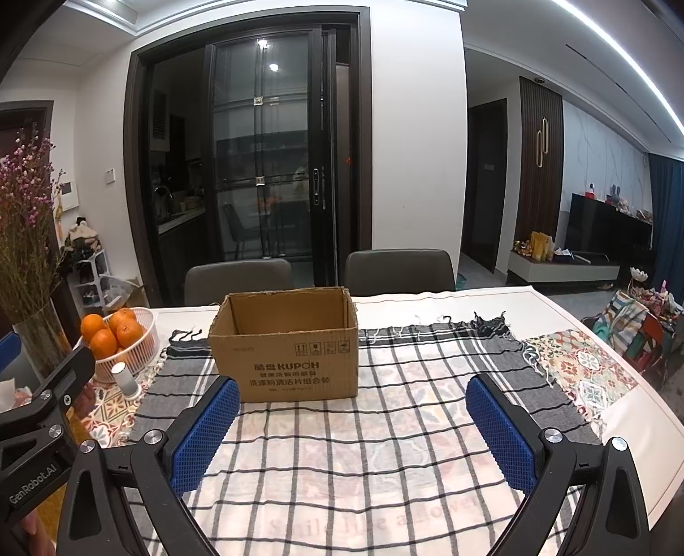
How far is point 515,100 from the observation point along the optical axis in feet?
6.67

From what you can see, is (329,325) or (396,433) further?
(329,325)

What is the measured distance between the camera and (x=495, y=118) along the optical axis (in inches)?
98.36

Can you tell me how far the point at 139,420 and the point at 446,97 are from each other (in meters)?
1.94

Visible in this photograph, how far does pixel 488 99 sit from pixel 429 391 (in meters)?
3.56

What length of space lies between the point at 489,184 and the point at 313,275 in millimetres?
2486

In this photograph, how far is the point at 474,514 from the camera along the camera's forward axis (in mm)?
226

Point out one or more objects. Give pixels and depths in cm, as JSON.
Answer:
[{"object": "checked cloth", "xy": [392, 437], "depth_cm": 37.0}, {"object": "small white cylinder", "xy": [126, 380], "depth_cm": 40.6}]

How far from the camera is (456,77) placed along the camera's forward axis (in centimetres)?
126.8

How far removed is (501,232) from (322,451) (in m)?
3.16

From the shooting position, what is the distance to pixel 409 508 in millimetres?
255

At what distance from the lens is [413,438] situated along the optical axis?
365mm

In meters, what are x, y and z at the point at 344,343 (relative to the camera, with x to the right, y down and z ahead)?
(0.003, 0.099, 0.409)

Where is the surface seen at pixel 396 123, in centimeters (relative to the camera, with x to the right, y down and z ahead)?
(30.2, -88.8, 137.7)

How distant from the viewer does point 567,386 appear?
407 mm

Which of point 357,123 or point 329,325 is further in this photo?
point 357,123

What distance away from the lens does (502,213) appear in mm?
2711

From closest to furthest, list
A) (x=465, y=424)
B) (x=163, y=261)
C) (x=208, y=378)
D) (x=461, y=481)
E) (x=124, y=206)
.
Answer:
(x=461, y=481) → (x=465, y=424) → (x=208, y=378) → (x=124, y=206) → (x=163, y=261)
